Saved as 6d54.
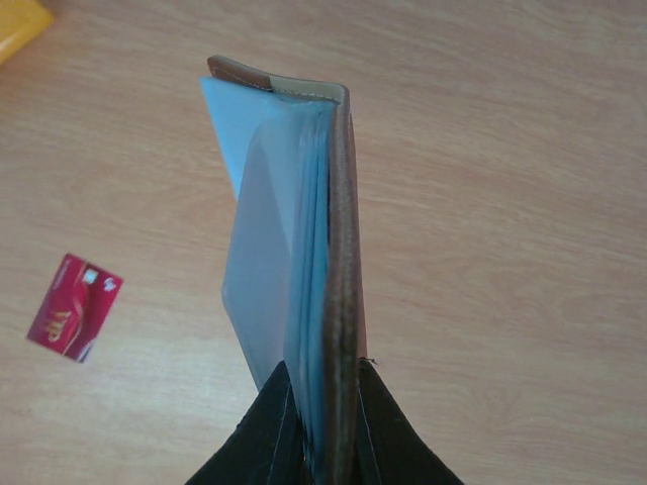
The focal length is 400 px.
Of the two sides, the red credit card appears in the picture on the left.
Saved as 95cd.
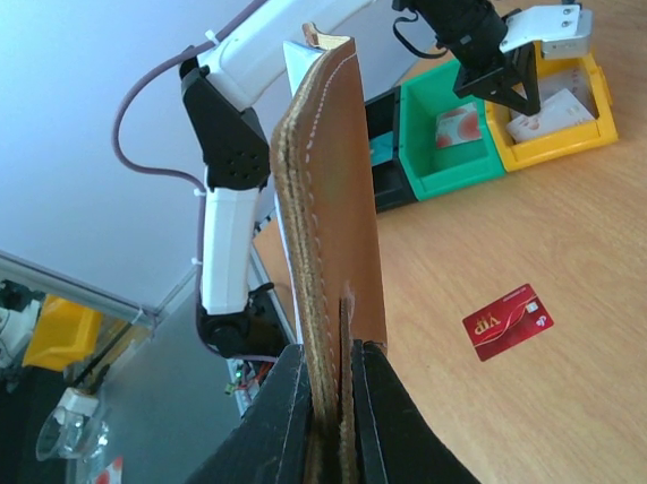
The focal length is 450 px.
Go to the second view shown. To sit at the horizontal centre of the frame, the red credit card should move left.
